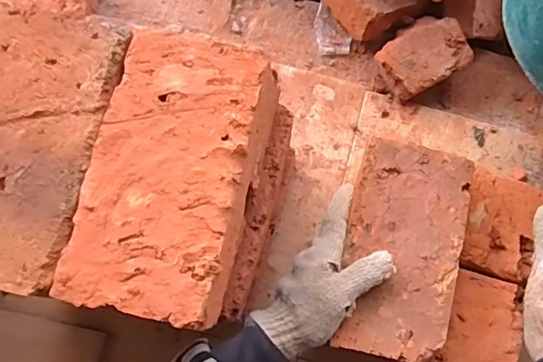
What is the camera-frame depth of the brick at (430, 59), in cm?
62.0
